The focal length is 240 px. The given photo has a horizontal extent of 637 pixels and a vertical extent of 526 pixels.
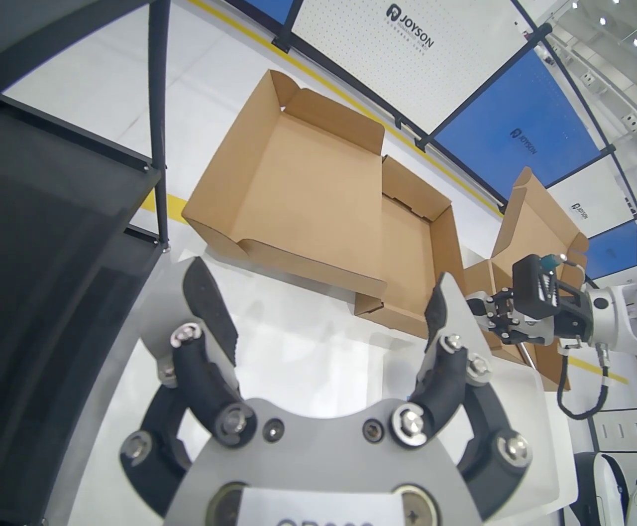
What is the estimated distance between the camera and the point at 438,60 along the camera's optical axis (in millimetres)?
1690

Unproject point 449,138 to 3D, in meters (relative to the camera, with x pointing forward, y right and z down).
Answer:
(2.243, 1.226, -1.207)

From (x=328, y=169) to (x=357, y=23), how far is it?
192.9 cm

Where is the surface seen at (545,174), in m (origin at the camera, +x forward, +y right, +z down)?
(2.382, 2.377, -0.956)

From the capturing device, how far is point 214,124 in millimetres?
1161

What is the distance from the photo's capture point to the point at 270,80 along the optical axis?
370 millimetres

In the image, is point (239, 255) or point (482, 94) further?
point (482, 94)

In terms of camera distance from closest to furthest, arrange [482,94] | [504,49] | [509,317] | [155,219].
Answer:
1. [509,317]
2. [155,219]
3. [504,49]
4. [482,94]

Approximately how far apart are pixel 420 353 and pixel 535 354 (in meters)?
0.46

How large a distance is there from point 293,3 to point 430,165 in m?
1.66

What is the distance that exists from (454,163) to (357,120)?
8.417 ft

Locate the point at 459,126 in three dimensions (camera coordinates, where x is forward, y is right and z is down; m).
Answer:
(2.125, 1.256, -1.261)

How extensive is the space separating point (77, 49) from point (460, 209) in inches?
108.52

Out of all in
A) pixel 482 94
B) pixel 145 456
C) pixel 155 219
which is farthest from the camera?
pixel 482 94

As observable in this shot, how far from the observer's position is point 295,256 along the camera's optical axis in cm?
25.7

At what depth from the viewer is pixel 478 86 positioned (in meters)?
1.80

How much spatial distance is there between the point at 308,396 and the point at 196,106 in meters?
1.42

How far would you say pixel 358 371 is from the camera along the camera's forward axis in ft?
1.10

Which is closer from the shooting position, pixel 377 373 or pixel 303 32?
pixel 377 373

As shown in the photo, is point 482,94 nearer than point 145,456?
No

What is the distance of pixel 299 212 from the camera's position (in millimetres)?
333

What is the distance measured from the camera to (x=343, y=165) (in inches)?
16.28

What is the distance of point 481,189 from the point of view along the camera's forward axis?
2651mm
